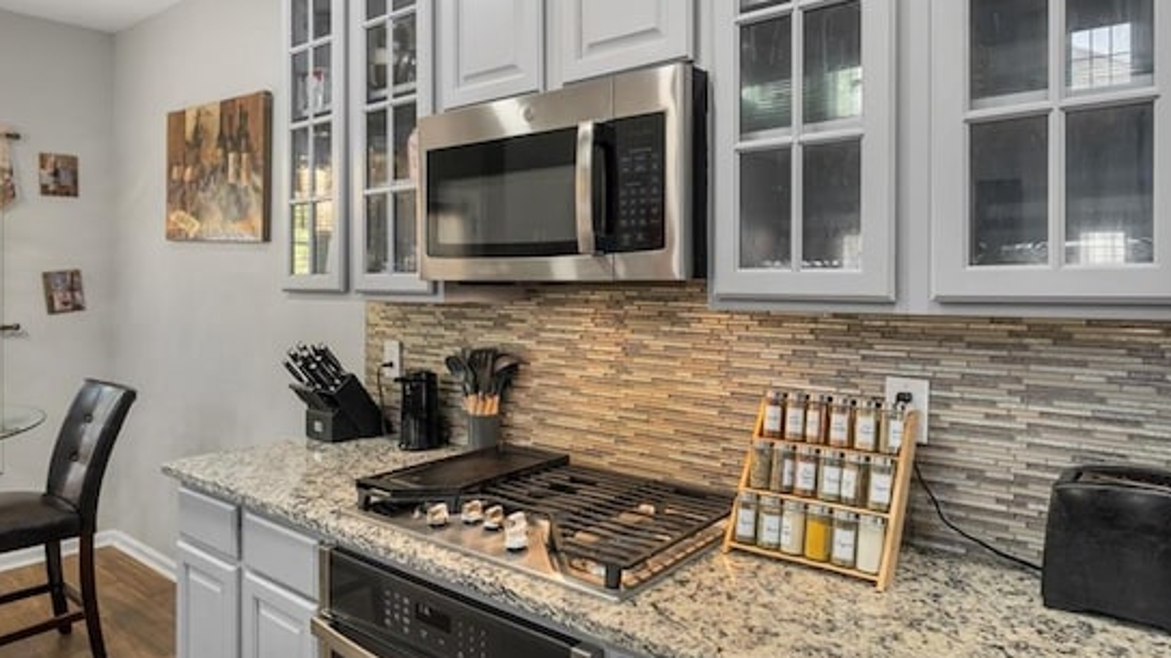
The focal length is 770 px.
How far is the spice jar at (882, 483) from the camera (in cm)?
134.8
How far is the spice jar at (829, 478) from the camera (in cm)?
139.7
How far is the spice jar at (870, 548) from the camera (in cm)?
132.3
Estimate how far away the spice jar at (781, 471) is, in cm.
144.2
